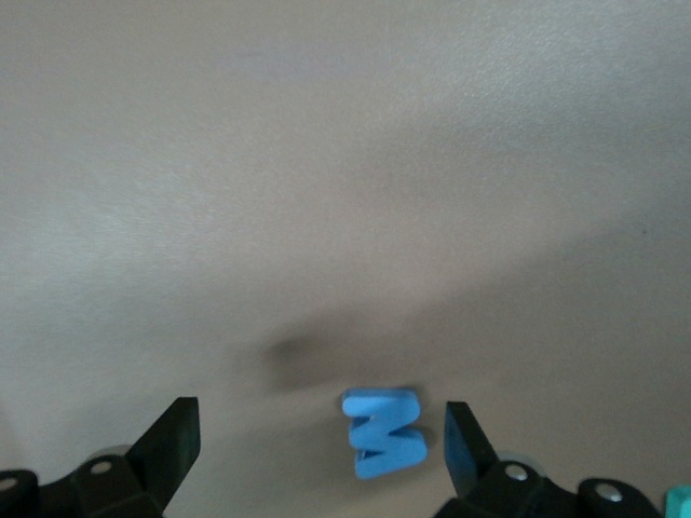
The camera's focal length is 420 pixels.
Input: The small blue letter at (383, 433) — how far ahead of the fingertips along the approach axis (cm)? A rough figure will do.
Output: 1 cm
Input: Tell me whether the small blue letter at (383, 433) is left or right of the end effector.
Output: right
